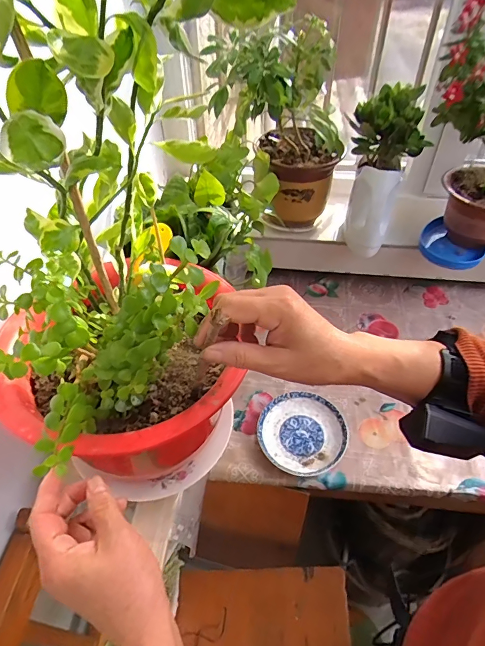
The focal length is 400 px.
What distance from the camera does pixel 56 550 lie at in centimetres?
27.7

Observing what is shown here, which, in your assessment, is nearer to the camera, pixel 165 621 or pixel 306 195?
pixel 165 621

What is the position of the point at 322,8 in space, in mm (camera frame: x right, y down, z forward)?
(243, -955, 1210)

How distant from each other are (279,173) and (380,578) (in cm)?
99.3

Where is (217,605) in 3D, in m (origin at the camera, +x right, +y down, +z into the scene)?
(-0.049, 0.549, 0.775)

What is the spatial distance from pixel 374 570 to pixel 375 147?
992mm

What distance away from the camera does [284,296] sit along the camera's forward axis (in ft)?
0.965

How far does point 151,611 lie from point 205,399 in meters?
0.170

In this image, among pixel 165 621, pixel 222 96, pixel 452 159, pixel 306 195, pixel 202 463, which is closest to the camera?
pixel 165 621

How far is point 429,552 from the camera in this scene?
0.881 metres

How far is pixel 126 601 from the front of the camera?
26.1cm

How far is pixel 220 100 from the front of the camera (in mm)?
669

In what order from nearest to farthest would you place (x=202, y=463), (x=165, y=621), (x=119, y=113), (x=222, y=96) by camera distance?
1. (x=165, y=621)
2. (x=119, y=113)
3. (x=202, y=463)
4. (x=222, y=96)

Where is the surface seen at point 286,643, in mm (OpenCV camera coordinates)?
(81, 586, 730)

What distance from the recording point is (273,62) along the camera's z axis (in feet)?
2.119

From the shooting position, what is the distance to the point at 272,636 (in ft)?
2.424

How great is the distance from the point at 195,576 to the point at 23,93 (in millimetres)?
864

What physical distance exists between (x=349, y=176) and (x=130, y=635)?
1027 millimetres

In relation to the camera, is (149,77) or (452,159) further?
(452,159)

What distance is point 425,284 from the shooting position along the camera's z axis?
952 mm

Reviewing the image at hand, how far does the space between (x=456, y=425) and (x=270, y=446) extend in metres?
0.407

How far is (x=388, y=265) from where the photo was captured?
92.7cm

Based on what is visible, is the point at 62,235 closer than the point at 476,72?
Yes
